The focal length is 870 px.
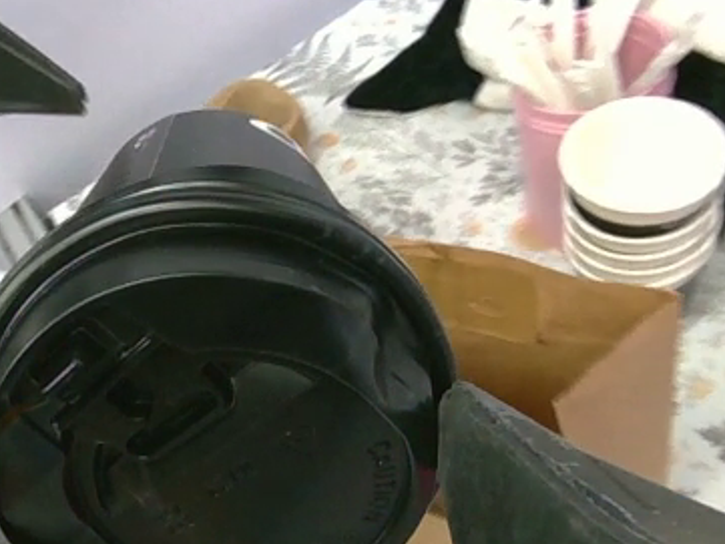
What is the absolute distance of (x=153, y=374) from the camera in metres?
0.128

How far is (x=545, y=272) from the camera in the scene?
353mm

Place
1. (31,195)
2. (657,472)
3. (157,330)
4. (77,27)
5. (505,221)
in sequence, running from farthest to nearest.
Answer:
(31,195) → (77,27) → (505,221) → (657,472) → (157,330)

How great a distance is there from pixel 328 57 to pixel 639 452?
0.643 metres

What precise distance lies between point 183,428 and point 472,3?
716 millimetres

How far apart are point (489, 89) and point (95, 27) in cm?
39.4

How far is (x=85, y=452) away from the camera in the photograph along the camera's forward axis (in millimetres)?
131

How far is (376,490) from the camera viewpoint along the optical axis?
14.2 cm

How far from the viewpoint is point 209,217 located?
0.431ft

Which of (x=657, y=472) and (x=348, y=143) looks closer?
(x=657, y=472)

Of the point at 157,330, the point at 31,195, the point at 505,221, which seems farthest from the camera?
the point at 31,195

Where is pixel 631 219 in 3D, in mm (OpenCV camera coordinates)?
(148, -29, 521)

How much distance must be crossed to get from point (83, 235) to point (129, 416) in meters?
0.029

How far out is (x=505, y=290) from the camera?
37.1 cm

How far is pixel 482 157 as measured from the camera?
0.807 metres

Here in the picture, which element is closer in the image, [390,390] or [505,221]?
[390,390]

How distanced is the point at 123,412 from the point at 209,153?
2.38 inches

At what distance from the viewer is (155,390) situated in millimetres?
129

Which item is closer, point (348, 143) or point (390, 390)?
point (390, 390)

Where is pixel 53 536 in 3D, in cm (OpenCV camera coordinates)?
(-5.2, 4.4, 13.8)

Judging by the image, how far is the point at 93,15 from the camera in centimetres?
85.1

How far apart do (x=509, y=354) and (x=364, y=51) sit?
0.606m

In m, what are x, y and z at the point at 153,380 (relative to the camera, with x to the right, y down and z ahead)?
(-0.032, 0.016, 0.128)
